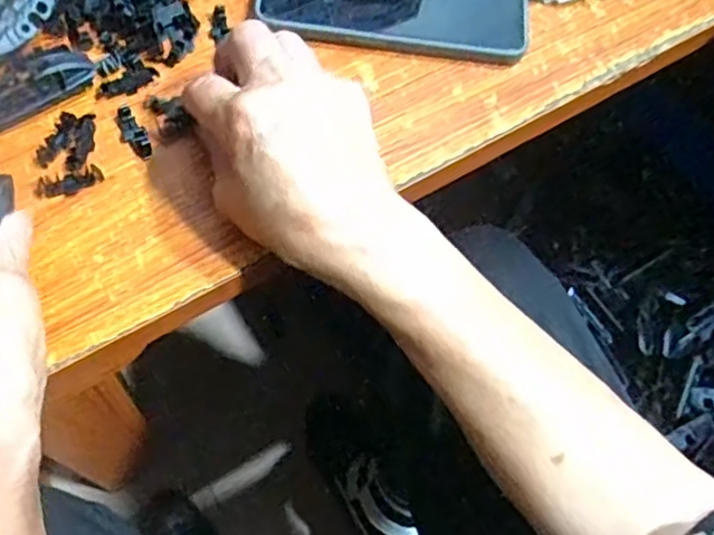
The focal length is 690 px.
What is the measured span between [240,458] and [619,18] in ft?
2.310

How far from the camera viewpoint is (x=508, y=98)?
419 millimetres

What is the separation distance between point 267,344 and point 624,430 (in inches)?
24.50

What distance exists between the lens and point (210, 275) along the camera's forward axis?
0.350 metres

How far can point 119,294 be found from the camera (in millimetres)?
338

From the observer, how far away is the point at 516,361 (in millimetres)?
336

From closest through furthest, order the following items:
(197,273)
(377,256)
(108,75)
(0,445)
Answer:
(0,445) < (377,256) < (197,273) < (108,75)

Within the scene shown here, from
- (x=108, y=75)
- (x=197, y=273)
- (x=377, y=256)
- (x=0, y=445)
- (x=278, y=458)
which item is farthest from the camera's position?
(x=278, y=458)

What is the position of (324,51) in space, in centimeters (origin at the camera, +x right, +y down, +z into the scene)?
(-2.0, -13.1, 41.5)

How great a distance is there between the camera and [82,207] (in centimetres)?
35.3

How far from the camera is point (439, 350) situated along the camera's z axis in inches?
12.73

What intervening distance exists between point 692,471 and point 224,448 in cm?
68.7

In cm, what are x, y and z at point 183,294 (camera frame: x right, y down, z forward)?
(-8.8, 1.4, 34.3)

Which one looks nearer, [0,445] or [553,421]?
[0,445]

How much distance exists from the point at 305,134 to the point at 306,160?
0.013m

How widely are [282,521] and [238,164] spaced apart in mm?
687

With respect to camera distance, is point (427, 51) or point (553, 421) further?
point (427, 51)

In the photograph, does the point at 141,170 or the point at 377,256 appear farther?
the point at 141,170

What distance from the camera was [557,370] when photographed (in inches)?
13.55

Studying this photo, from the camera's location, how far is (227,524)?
0.885m

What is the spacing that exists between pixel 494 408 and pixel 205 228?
0.550 feet

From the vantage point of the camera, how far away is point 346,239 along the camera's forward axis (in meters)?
0.312

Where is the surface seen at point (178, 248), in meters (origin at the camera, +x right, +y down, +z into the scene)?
(-0.094, -0.010, 0.352)
